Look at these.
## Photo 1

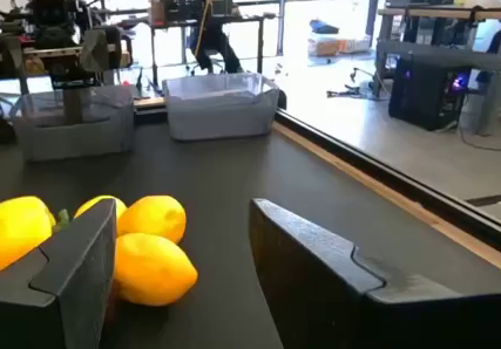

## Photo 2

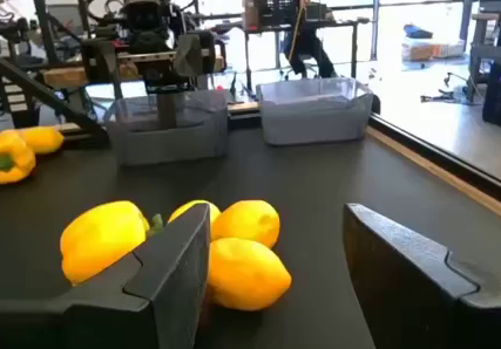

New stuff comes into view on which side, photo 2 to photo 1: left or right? right
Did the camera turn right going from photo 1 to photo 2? no
